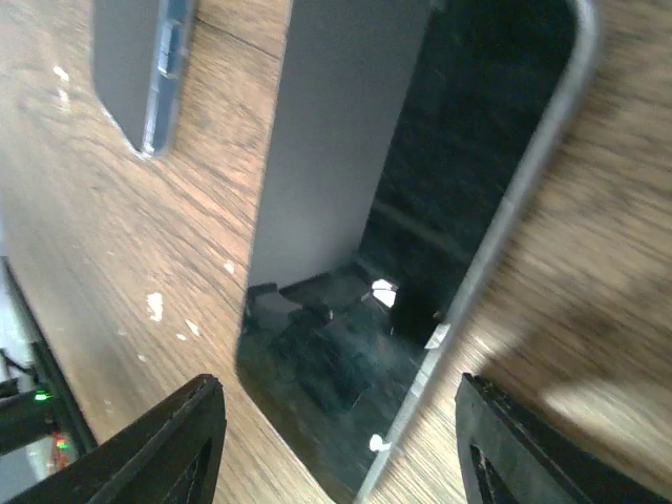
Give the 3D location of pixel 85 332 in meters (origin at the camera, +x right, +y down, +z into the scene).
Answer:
(-0.219, 0.071, 0.358)

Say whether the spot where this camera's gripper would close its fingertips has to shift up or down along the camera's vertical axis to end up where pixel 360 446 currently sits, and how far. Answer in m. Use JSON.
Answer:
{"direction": "down", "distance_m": 0.022}

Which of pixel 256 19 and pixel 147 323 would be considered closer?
pixel 256 19

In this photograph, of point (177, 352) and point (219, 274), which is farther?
point (177, 352)

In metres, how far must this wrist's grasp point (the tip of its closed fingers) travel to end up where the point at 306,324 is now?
0.033

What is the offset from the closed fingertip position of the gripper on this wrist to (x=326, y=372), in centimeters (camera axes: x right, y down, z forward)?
(-0.4, 0.2, 2.7)

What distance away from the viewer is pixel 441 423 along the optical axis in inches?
4.14

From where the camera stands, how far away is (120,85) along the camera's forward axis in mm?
182

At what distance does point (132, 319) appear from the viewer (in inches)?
10.30

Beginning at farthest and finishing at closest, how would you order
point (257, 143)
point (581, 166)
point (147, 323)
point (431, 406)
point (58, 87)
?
point (58, 87) > point (147, 323) > point (257, 143) > point (431, 406) > point (581, 166)

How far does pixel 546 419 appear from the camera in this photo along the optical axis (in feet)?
0.280

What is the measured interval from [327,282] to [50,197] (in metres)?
0.348

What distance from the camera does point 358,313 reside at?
0.107m

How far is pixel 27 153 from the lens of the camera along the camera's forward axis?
38.8 centimetres

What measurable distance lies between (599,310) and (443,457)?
0.057 metres

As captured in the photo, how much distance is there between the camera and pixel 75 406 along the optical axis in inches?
17.90

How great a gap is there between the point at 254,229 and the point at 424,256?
2.59 inches

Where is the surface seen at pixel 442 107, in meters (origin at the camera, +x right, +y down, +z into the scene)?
(0.021, -0.028, 0.079)

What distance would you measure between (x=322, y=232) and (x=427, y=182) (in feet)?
0.118

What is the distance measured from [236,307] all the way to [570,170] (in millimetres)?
129

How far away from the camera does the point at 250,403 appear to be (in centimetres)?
17.3

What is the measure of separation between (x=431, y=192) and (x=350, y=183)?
0.90 inches

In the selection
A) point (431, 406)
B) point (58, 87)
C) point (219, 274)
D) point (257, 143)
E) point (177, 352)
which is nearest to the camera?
point (431, 406)

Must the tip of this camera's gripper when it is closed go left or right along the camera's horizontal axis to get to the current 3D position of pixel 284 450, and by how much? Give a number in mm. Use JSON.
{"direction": "left", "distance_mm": 21}

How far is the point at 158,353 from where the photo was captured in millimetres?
241

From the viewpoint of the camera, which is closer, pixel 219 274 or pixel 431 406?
pixel 431 406

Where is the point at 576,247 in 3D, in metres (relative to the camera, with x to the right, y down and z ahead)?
(0.045, -0.001, 0.076)
